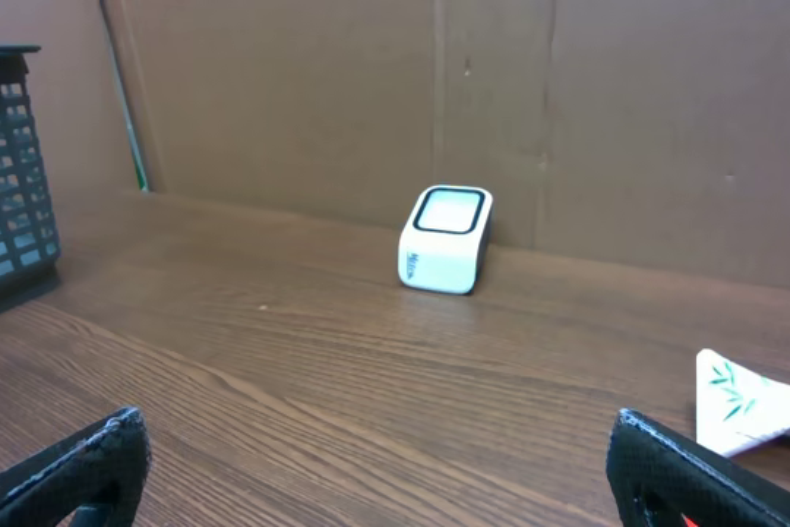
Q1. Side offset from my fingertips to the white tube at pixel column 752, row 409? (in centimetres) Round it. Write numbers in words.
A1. right by twenty-four centimetres

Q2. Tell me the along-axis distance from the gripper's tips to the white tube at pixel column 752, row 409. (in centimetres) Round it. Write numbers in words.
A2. seventeen centimetres

